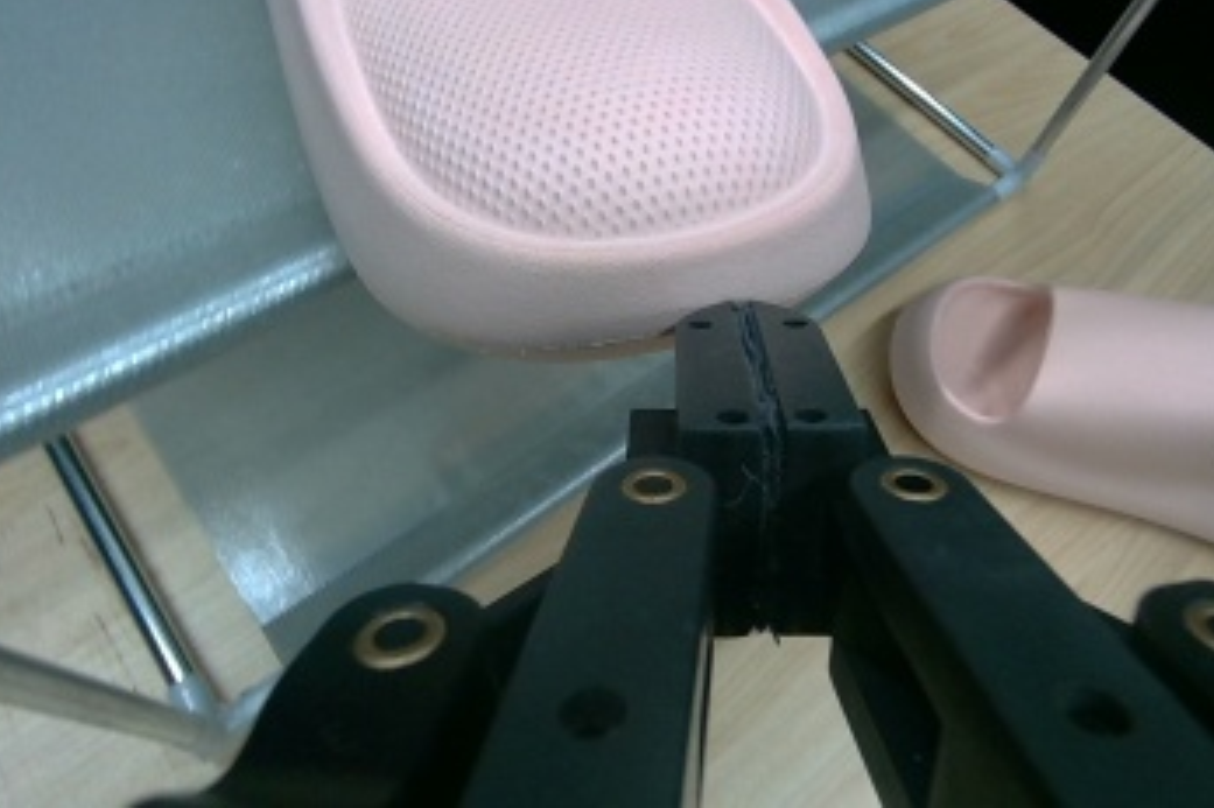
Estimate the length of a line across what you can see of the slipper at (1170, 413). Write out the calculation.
Actual span ≈ 9.5 cm
Endpoints: (1137, 516), (1205, 306)
Apparent span = √((1205 - 1137)² + (516 - 306)²) = 221 px
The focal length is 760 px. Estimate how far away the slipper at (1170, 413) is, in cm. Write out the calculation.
Depth = focal length × actual span / apparent span = 760 × 9.5 / 221 = 32.7 cm
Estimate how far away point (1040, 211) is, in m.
0.450
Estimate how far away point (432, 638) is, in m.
0.061
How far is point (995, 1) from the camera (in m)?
0.555
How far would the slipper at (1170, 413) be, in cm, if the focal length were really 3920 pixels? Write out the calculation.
Depth = focal length × actual span / apparent span = 3920 × 9.5 / 221 = 168.5 cm
